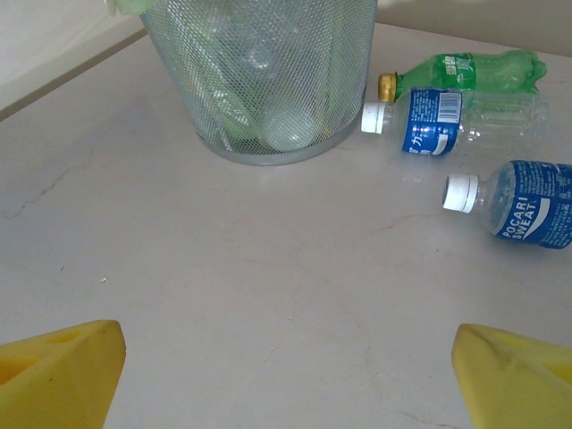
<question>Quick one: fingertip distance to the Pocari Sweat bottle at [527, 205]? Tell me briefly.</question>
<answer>Around 9.3 inches to the Pocari Sweat bottle at [527, 205].</answer>
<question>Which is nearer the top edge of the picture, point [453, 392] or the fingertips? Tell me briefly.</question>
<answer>The fingertips are closer to the top edge than point [453, 392].</answer>
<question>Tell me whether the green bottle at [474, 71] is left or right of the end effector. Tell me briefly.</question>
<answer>I'm going with right.</answer>
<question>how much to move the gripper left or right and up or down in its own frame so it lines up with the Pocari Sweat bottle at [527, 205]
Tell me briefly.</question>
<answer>Go 6.7 inches to the right and 1.3 inches down.</answer>
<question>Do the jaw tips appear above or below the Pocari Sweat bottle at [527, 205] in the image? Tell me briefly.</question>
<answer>In the image, the jaw tips are below the Pocari Sweat bottle at [527, 205].</answer>
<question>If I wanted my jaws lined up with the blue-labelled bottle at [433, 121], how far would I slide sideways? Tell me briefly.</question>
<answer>Just about 5.2 inches to the right.</answer>
